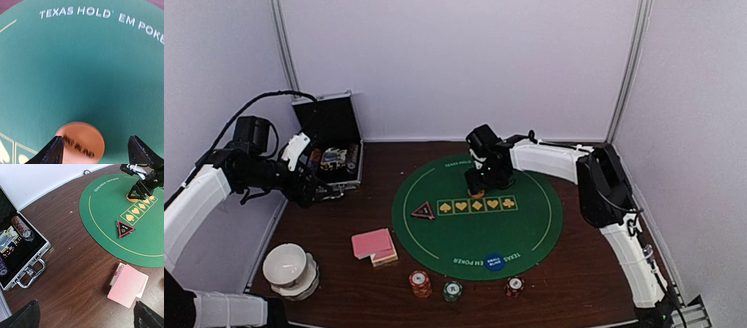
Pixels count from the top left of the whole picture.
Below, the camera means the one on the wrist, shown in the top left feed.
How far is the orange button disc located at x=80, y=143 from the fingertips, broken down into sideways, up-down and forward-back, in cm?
Left: 1.4 cm; down: 0.2 cm; forward: 0.1 cm.
